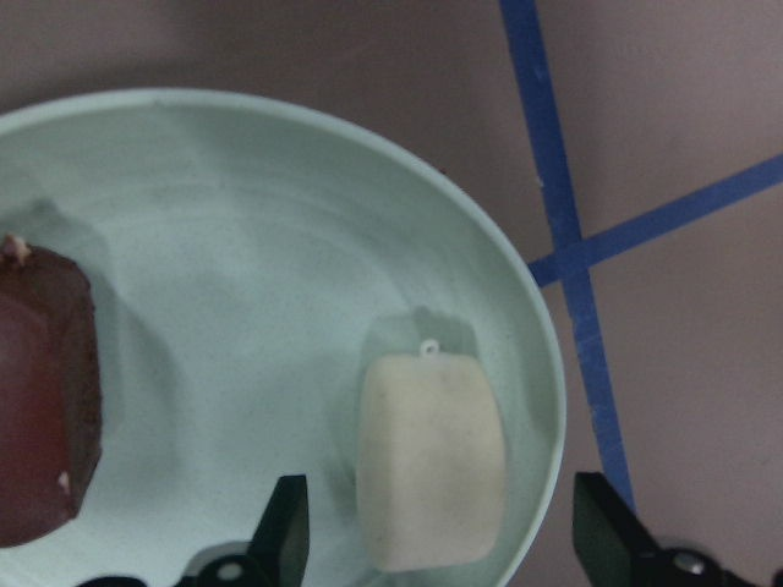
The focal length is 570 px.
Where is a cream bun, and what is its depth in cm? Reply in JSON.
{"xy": [430, 462], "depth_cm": 14.7}
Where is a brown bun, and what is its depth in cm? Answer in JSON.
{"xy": [43, 393], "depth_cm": 11.5}
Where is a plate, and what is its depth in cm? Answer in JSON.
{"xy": [245, 219], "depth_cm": 14.7}
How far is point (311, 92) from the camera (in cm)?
14.4
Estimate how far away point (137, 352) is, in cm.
15.2
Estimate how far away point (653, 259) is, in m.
0.19
